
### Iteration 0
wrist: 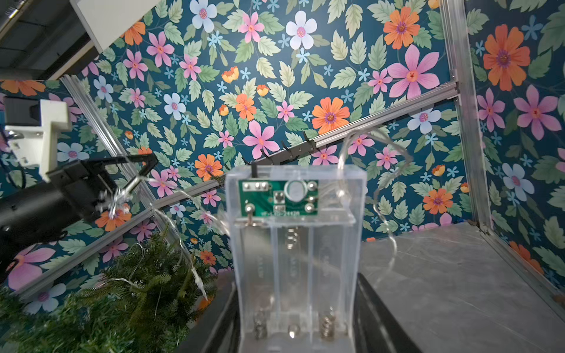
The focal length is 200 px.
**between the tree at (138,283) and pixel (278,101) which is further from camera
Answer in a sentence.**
Of the tree at (138,283) and pixel (278,101), the one sitting further away is pixel (278,101).

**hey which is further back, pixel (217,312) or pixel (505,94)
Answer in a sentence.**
Looking at pixel (217,312) and pixel (505,94), the one further back is pixel (505,94).

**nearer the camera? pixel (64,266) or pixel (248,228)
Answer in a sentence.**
Of pixel (64,266) and pixel (248,228), the one in front from the camera's view is pixel (248,228).


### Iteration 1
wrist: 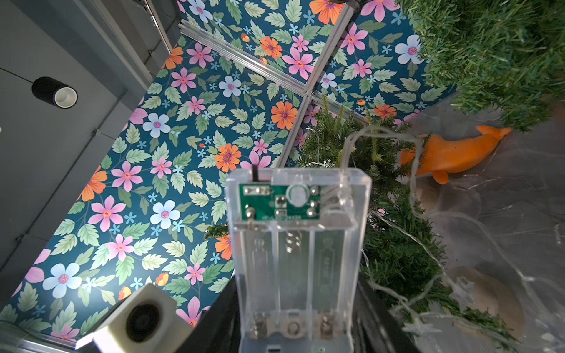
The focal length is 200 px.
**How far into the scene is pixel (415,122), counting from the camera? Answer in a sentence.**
From where the picture was taken, pixel (415,122) is about 726 mm away.

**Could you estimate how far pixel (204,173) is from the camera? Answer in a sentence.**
The depth at pixel (204,173) is 718 mm.

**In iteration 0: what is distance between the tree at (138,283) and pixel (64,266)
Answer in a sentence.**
Taking depth into account, the tree at (138,283) and pixel (64,266) are 362 mm apart.

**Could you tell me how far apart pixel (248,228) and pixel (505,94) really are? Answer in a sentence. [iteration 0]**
Pixel (248,228) and pixel (505,94) sit about 603 mm from each other.

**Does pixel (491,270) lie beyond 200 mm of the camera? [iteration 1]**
yep

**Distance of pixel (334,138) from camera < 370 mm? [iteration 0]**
nope

